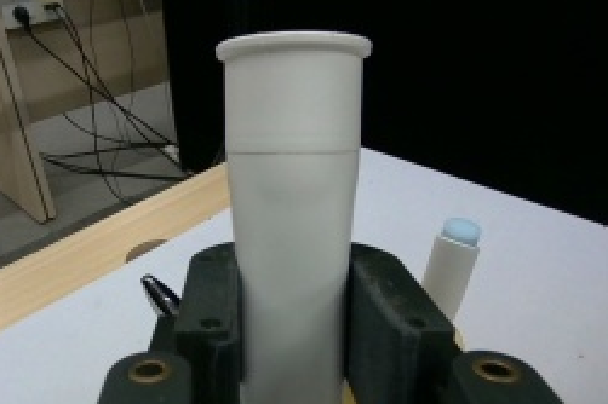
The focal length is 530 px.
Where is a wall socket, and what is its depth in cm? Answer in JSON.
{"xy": [35, 1], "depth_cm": 144.7}
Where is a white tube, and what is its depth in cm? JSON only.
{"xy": [456, 245], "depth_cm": 14.6}
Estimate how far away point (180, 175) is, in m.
2.01
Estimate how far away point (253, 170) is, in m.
0.09
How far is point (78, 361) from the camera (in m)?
0.32
